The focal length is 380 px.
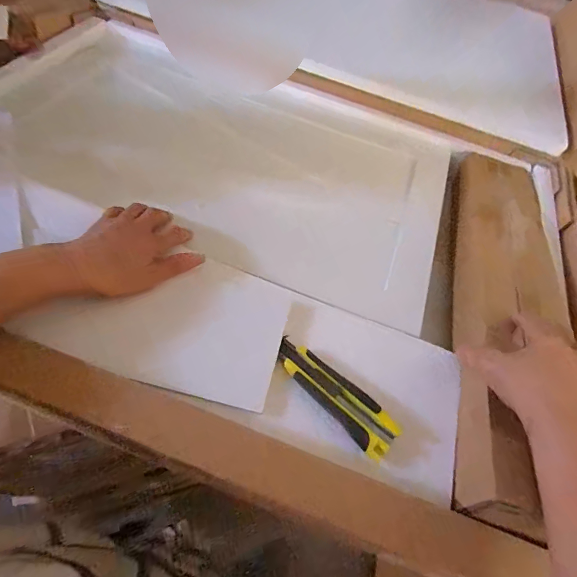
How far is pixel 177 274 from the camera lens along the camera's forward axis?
39.7 centimetres

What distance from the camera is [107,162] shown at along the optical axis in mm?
618

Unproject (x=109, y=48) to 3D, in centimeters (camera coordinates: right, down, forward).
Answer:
(-30.7, -41.0, 64.1)

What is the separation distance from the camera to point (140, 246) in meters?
0.39

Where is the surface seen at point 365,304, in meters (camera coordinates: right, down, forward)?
(0.097, 0.020, 0.471)

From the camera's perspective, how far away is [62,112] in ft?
1.93

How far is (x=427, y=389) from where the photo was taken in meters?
0.37

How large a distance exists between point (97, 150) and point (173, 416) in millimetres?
480

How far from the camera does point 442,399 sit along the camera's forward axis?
36.7 centimetres

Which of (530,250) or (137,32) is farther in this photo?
(137,32)

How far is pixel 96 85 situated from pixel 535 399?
74.5 cm

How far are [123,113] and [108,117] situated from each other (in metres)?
0.03

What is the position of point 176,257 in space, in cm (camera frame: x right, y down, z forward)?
(-12.0, -3.3, 40.1)

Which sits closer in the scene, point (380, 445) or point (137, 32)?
point (380, 445)

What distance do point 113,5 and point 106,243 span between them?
60.5 centimetres

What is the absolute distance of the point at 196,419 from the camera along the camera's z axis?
1.024ft

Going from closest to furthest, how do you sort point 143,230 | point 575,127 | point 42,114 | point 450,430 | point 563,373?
point 563,373 < point 450,430 < point 143,230 < point 42,114 < point 575,127

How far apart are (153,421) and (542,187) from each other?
2.127ft

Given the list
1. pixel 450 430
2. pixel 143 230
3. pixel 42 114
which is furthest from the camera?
pixel 42 114

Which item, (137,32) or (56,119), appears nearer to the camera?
(56,119)

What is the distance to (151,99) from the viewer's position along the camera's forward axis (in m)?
0.66

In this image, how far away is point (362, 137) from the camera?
610 millimetres

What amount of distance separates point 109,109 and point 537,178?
0.71 m
